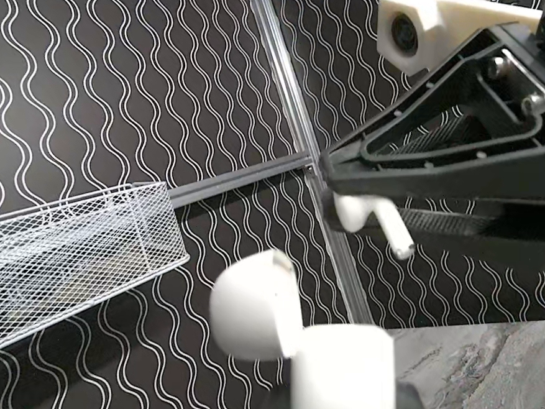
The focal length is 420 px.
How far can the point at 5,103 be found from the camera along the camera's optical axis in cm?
63.0

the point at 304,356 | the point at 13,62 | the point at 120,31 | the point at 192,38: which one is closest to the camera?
the point at 304,356

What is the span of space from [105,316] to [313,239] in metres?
0.464

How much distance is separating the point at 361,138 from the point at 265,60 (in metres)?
0.899

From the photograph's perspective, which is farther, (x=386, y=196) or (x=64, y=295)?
(x=64, y=295)

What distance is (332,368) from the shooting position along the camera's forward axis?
0.075 m

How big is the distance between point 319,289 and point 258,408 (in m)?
0.265

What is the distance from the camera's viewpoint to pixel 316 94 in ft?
3.135

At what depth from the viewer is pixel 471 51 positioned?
0.137 m

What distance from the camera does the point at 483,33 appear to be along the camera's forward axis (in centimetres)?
13.5

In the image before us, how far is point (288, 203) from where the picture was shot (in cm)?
95.0

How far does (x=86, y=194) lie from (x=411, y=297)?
0.657 meters

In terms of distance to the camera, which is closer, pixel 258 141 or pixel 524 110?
pixel 524 110

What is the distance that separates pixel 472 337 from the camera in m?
0.716

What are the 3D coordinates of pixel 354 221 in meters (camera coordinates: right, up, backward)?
(0.026, -0.005, -0.130)

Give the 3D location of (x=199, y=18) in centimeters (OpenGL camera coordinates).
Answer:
(-14.2, 36.0, -87.9)

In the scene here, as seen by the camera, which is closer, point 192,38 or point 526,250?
point 526,250

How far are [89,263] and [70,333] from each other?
0.162 metres

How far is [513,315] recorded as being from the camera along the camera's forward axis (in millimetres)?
753

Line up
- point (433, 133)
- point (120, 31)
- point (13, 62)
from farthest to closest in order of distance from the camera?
point (120, 31) → point (13, 62) → point (433, 133)

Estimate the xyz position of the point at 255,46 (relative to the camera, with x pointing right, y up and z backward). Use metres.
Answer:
(-0.032, 0.345, -0.966)

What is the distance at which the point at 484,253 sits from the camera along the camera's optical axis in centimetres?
13.1

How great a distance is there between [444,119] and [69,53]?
0.683 meters
